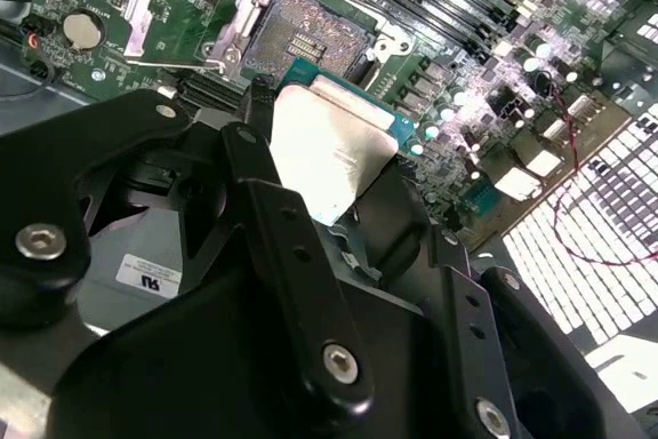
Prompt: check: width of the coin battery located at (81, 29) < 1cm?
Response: nope

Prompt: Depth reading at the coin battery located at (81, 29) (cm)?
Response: Looks like 24.6cm.

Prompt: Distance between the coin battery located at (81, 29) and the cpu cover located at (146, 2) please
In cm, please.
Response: Estimated: 7.4cm.

